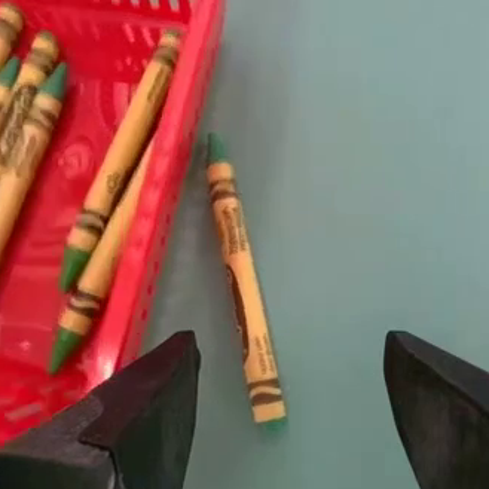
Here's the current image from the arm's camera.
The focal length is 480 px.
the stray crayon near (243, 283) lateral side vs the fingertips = Left.
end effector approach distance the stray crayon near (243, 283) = 53 millimetres.
